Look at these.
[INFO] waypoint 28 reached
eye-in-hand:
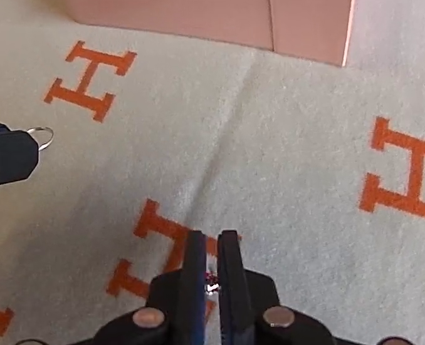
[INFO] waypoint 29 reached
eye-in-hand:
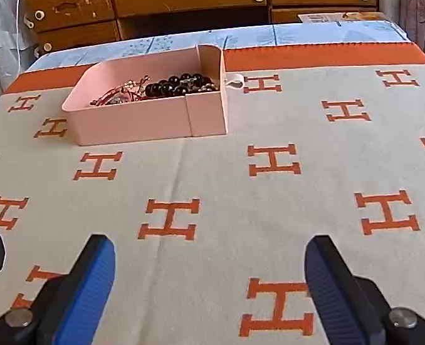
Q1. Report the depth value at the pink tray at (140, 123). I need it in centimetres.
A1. Approx. 38.7 centimetres.

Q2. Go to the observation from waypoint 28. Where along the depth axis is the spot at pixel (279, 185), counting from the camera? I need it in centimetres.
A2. Approx. 15.9 centimetres.

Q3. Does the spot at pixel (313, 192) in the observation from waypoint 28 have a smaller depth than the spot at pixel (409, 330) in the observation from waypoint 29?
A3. No.

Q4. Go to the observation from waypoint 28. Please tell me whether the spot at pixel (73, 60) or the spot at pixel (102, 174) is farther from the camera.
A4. The spot at pixel (73, 60).

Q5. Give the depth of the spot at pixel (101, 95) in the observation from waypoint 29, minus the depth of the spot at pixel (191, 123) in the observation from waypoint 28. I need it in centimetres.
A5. 30.4 centimetres.

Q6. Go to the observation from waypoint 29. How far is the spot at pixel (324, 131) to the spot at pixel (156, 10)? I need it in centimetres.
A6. Approx. 93.5 centimetres.

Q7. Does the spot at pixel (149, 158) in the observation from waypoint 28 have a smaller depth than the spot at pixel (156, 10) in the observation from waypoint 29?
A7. Yes.

